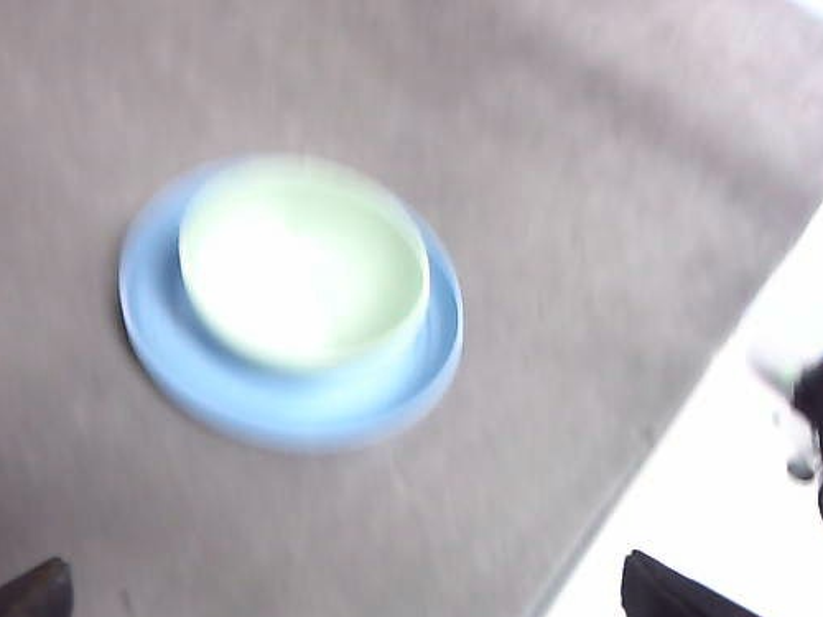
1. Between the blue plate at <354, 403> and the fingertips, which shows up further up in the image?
The blue plate at <354, 403>.
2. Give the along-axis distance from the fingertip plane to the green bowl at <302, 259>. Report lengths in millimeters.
About 367 millimeters.
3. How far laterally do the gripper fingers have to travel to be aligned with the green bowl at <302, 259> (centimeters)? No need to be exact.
Left 3 centimeters.
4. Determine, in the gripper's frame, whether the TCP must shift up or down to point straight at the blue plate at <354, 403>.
Down.
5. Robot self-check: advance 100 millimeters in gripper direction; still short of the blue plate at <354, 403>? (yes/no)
Yes.
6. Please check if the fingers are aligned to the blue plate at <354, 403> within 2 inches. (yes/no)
No.
